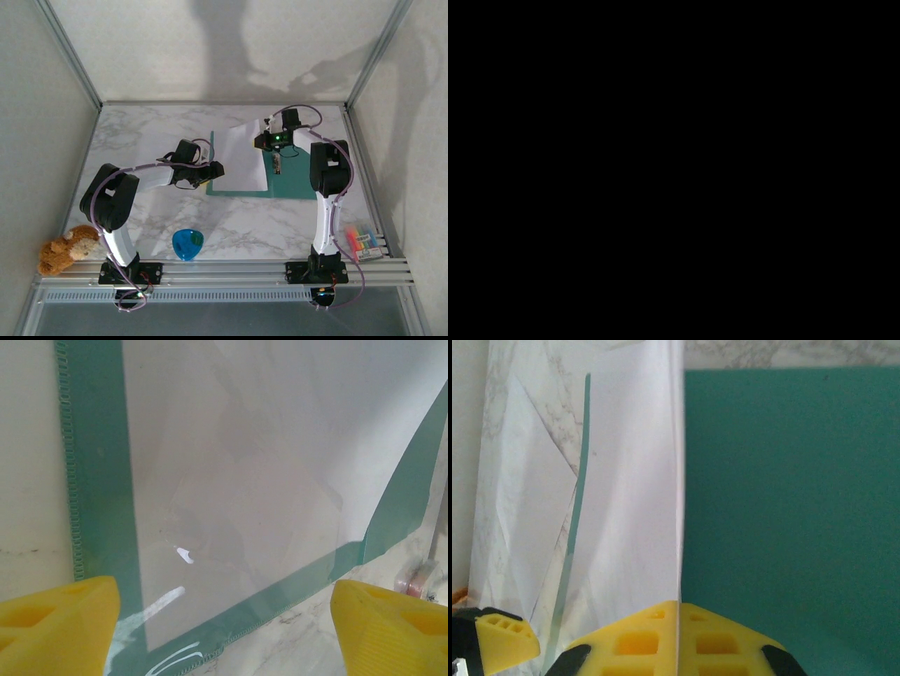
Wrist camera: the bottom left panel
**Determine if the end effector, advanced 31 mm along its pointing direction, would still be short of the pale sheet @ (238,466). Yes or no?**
Yes.

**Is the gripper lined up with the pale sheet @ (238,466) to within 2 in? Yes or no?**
Yes.

